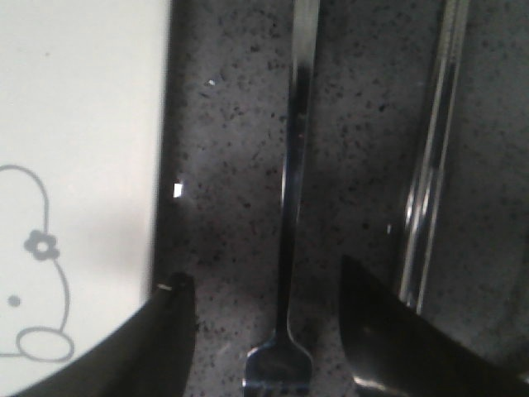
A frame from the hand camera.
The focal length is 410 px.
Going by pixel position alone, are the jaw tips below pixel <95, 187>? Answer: yes
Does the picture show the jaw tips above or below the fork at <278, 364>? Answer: above
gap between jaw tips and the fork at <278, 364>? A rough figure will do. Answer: 5 centimetres
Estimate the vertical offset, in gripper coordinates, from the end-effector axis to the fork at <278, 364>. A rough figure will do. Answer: down: 4 centimetres
